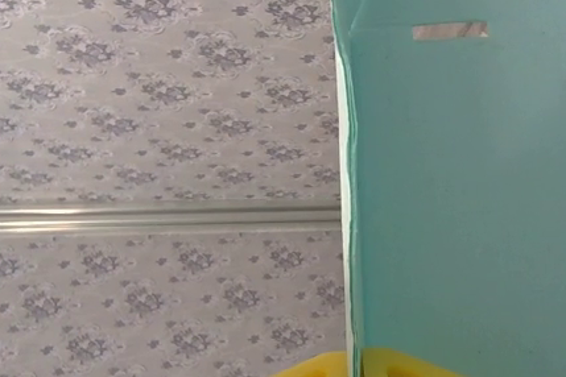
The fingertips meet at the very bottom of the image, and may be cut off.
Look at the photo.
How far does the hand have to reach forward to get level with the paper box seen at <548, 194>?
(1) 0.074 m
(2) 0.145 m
(1)
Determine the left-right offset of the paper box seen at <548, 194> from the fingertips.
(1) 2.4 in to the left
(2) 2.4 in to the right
(2)
